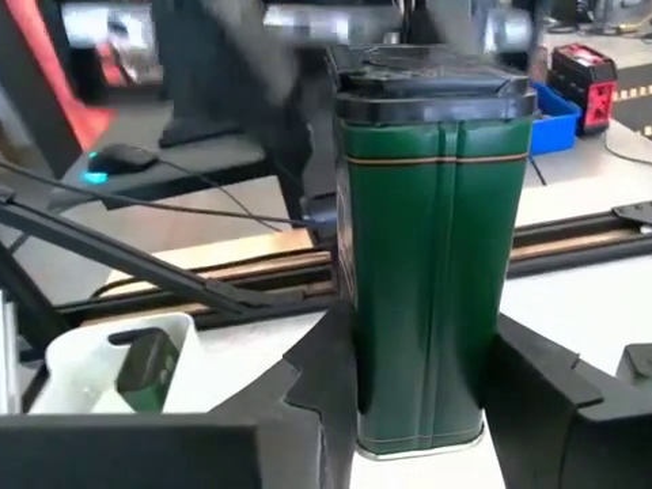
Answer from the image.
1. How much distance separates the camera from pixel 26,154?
About 241.7 centimeters.
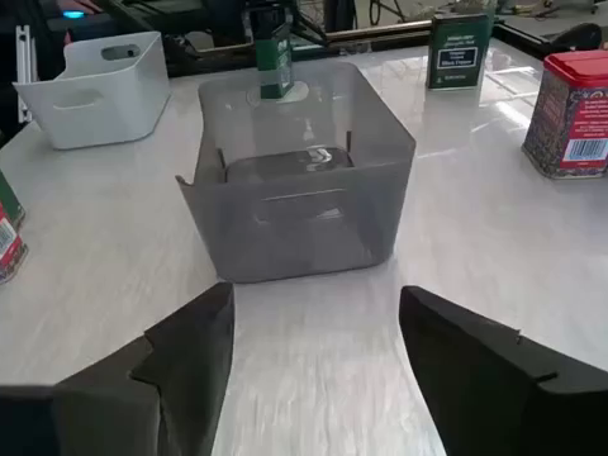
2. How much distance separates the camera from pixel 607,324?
About 24.1 centimeters.
